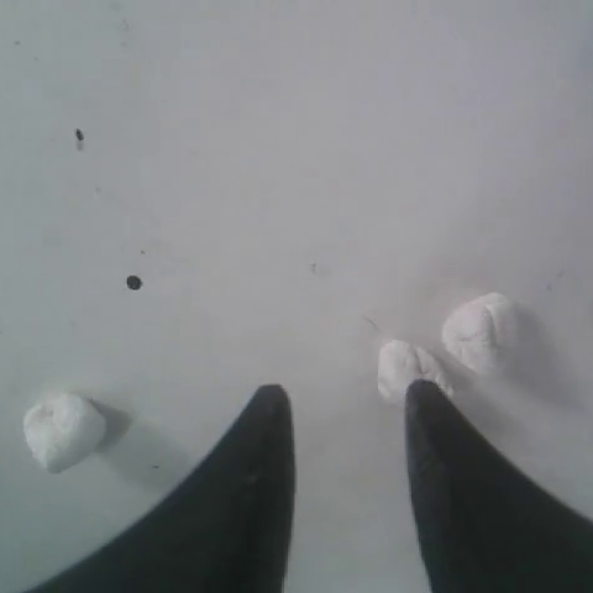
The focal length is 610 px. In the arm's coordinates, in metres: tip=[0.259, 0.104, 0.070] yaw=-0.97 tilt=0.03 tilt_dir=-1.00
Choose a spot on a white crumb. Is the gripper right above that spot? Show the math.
White crumb: pixel (403, 367)
Spot straight below the gripper: (333, 310)
Offset right in the picture ≈ 0.021 m
Offset up in the picture ≈ -0.018 m
Picture right, in the arm's axes = (cos(yaw), sin(yaw)) = (cos(-0.97), sin(-0.97)) = (0.565, -0.825)
Picture up, in the arm's axes = (-sin(yaw), cos(yaw)) = (0.825, 0.565)
Move = offset right * picture right + offset up * picture up = 0.021 * (0.565, -0.825) + (-0.018) * (0.825, 0.565) = (-0.003, -0.027) m
Goal = tip + move = (0.259, 0.104) + (-0.003, -0.027) = (0.256, 0.077) m
Distance to move = sqrt((-0.003)^2 + (-0.027)^2) = 0.027 m
Lined up (within 0.02 m)? 0.027 >= 0.02, so no
